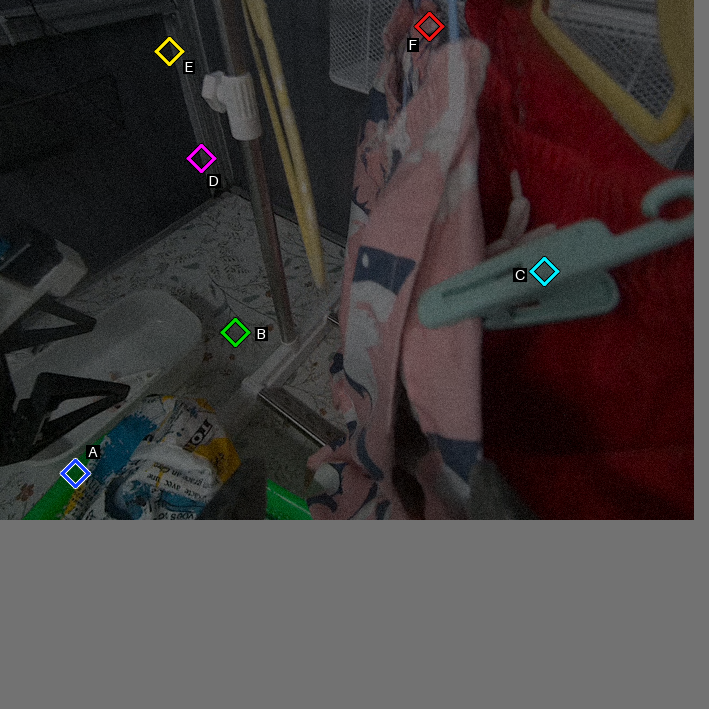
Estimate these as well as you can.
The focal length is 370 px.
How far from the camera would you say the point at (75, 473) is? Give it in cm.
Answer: ~39.7 cm
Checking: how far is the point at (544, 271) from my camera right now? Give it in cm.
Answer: ~9.6 cm
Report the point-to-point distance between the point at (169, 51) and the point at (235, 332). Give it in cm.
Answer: ~53.7 cm
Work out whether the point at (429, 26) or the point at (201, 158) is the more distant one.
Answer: the point at (201, 158)
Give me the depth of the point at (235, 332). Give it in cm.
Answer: ~63.6 cm
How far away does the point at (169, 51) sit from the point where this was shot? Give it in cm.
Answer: ~75.9 cm
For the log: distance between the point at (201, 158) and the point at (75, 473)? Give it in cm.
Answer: ~67.0 cm
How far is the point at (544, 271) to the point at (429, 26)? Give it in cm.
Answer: ~27.7 cm
